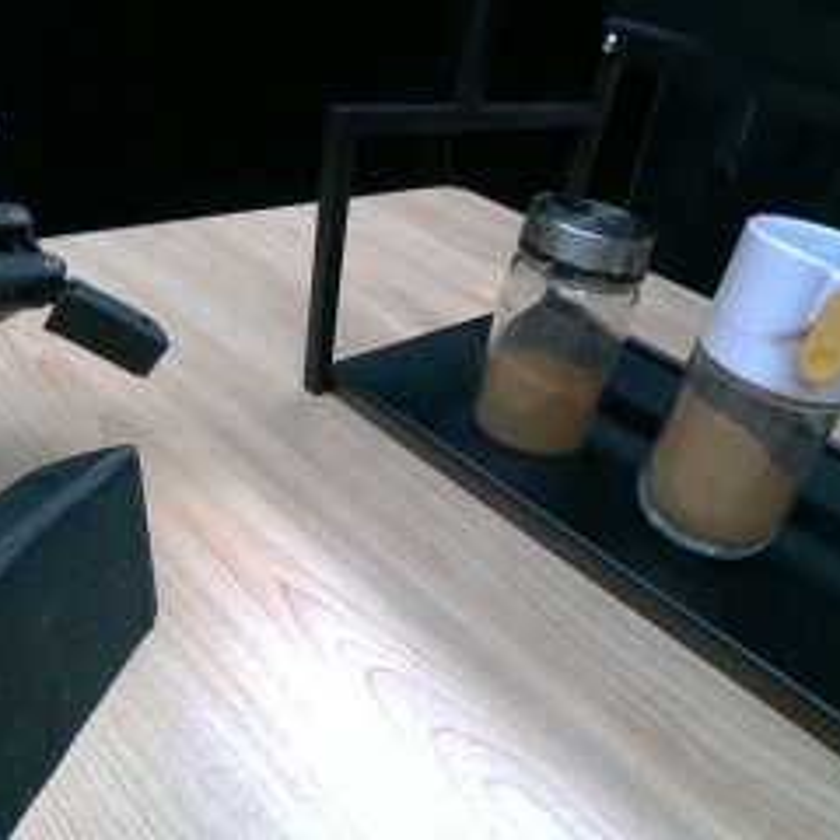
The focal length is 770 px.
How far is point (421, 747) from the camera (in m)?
0.21
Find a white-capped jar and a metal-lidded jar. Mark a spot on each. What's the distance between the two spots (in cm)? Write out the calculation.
White-capped jar: pixel (771, 383), depth ≈ 24.3 cm
Metal-lidded jar: pixel (561, 327), depth ≈ 29.5 cm
Difference in the image plane ≈ 6.4 cm
Depth difference = 29.5 - 24.3 = 5.2 cm
Total distance = √(difference in the image plane² + depth difference²) = √(6.4² + 5.2²) = 8.2 cm
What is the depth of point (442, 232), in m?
0.60
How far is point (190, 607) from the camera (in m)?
0.24
